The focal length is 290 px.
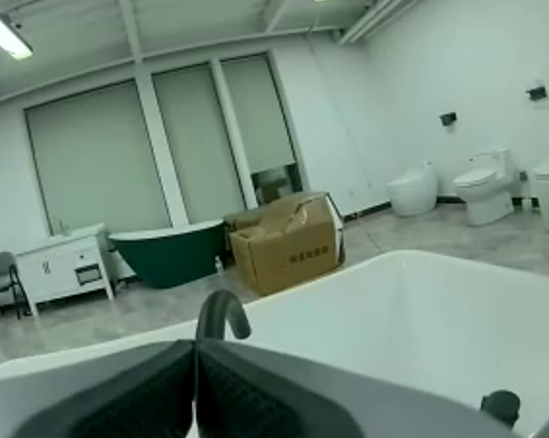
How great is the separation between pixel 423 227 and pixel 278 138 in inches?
83.00

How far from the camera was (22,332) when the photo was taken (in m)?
2.136

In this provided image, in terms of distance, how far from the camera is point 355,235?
3459mm

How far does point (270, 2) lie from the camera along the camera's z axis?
306.6cm

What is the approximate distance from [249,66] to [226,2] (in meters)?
1.024

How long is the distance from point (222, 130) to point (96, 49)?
6.252 feet

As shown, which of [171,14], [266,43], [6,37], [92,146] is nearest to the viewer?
[6,37]

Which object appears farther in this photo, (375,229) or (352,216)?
(352,216)

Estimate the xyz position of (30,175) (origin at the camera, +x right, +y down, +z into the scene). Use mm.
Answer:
(-2951, -493, 2746)

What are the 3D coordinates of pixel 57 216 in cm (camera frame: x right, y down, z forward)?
(-267.0, 1.5, 299.5)

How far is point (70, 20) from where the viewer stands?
1.970 meters

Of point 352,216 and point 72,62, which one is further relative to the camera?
point 352,216

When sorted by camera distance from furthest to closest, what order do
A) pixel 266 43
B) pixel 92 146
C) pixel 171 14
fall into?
pixel 266 43
pixel 92 146
pixel 171 14

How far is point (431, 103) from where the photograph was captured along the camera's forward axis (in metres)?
3.515

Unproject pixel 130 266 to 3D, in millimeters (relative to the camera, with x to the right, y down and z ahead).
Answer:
(-1530, 550, 2919)

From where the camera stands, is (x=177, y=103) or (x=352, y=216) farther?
(x=352, y=216)

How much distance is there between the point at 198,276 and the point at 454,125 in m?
3.412

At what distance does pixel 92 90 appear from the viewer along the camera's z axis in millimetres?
2978

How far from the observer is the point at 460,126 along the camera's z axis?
3.249 m

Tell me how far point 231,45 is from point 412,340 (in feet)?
12.702

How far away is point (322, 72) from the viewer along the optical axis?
3966 mm

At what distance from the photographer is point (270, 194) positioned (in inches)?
158.56

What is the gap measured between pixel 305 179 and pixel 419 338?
3188 millimetres
